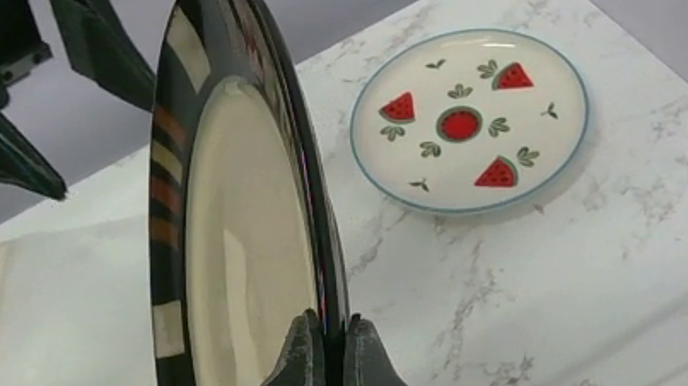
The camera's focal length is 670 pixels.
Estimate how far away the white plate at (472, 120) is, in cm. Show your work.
Real span: about 20.6 cm
Edges: (352, 147), (584, 95)
Span in the image = sqrt((584 - 352)^2 + (147 - 95)^2) = 238 px
Distance from the camera = focal length * real span / span in the image = 670 * 20.6 / 238 = 58.0 cm
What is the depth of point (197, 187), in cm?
27.6
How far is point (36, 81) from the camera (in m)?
0.66
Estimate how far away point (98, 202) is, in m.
0.67
